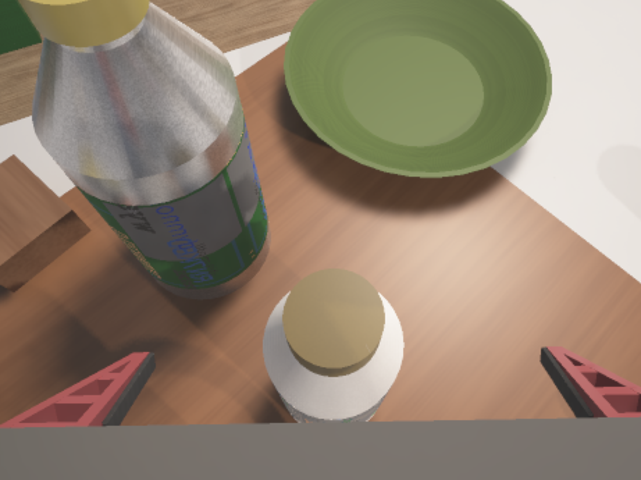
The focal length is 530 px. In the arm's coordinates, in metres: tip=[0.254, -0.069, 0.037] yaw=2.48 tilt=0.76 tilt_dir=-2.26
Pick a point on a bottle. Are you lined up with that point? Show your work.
Bottle: at (333, 348)
Where the gripper would land if it went straight down: (346, 377)
Offset right in the image ≈ -0.004 m
Offset up in the image ≈ 0.006 m
Image right, in the arm's axes = (cos(yaw), sin(yaw)) = (cos(2.48), sin(2.48)) = (-0.789, 0.614)
Image up, in the arm's axes = (-sin(yaw), cos(yaw)) = (-0.614, -0.789)
Move = offset right × image right + offset up × image up = -0.004 × (-0.789, 0.614) + 0.006 × (-0.614, -0.789) = (-0.001, -0.007) m
New position = tip + move = (0.254, -0.069) + (-0.001, -0.007) = (0.253, -0.076) m
Distance to move = √((-0.001)² + (-0.007)²) = 0.007 m
Lined up (within 0.02 m)? 0.007 < 0.02, so yes
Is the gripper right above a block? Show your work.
Block: at (31, 224)
Where the gripper would land if it went straight down: (346, 377)
Offset right in the image ≈ -0.145 m
Offset up in the image ≈ 0.082 m
Image right, in the arm's axes = (cos(yaw), sin(yaw)) = (cos(2.48), sin(2.48)) = (-0.789, 0.614)
Image up, in the arm's axes = (-sin(yaw), cos(yaw)) = (-0.614, -0.789)
Move = offset right × image right + offset up × image up = -0.145 × (-0.789, 0.614) + 0.082 × (-0.614, -0.789) = (0.064, -0.154) m
New position = tip + move = (0.254, -0.069) + (0.064, -0.154) = (0.318, -0.223) m
Distance to move = √(0.064² + (-0.154)²) = 0.167 m
Lined up (within 0.02 m)? 0.167 ≥ 0.02, so no
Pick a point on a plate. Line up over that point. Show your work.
Plate: at (417, 74)
Where the gripper would land if it went straight down: (346, 377)
Offset right in the image ≈ 0.047 m
Offset up in the image ≈ 0.195 m
Image right, in the arm's axes = (cos(yaw), sin(yaw)) = (cos(2.48), sin(2.48)) = (-0.789, 0.614)
Image up, in the arm's axes = (-sin(yaw), cos(yaw)) = (-0.614, -0.789)
Move = offset right × image right + offset up × image up = 0.047 × (-0.789, 0.614) + 0.195 × (-0.614, -0.789) = (-0.157, -0.125) m
New position = tip + move = (0.254, -0.069) + (-0.157, -0.125) = (0.097, -0.194) m
Distance to move = √((-0.157)² + (-0.125)²) = 0.201 m
Already lined up (within 0.02 m)? 0.201 ≥ 0.02, so no
